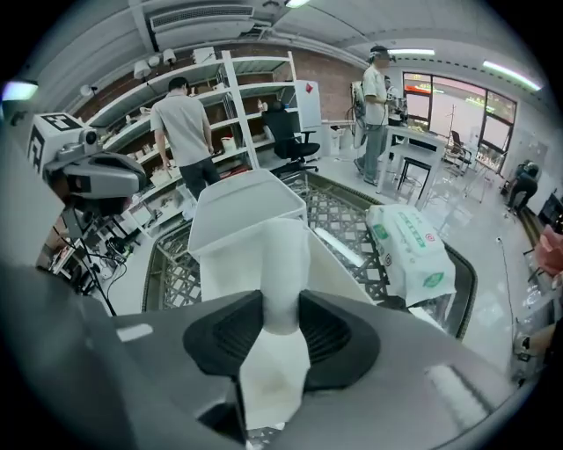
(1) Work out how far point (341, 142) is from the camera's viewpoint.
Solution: About 9.4 feet.
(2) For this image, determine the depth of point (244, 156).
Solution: About 6.8 feet.
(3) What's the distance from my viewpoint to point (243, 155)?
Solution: About 6.9 feet.
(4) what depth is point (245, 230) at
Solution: About 0.6 feet.
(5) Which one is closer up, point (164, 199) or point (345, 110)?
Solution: Point (164, 199).
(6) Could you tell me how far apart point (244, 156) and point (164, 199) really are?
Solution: About 4.9 feet.
